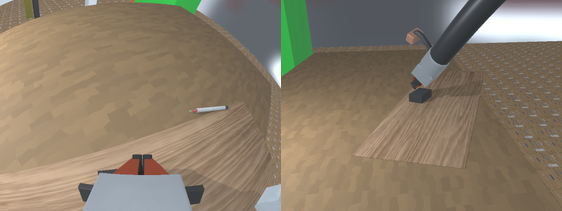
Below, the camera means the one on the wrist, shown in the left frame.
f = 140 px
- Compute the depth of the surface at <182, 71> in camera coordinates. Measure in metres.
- 0.293 metres
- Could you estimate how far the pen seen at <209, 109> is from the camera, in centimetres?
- 24.1 centimetres
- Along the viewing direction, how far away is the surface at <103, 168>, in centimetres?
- 15.1 centimetres
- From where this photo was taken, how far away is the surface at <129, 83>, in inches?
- 9.2 inches
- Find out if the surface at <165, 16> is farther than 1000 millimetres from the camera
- no
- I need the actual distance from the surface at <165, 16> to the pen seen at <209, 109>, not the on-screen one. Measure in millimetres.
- 433 millimetres
